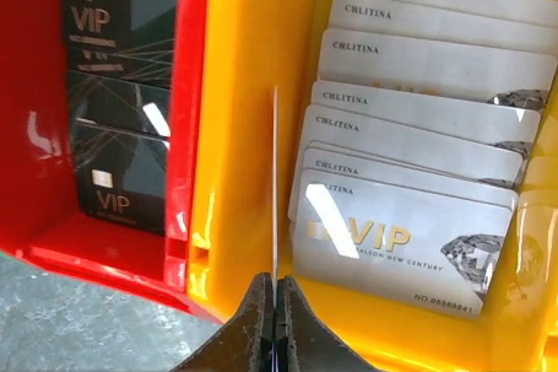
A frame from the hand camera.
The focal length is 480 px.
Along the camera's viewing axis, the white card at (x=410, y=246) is 20.4 centimetres out.
